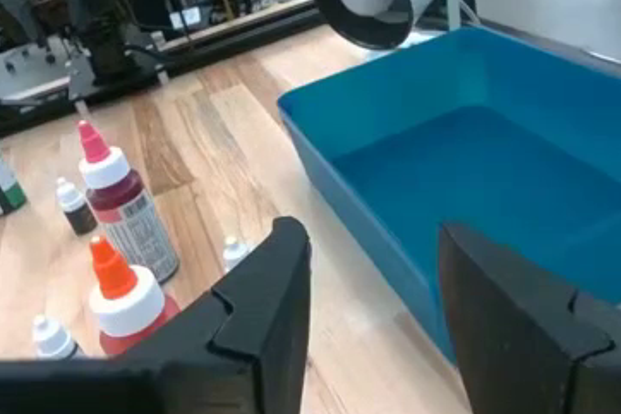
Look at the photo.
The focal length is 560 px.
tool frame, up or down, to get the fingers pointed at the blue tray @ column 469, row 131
Down
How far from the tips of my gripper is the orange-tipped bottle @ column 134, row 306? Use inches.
About 5.9 in
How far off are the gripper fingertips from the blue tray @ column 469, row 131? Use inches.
About 14.6 in
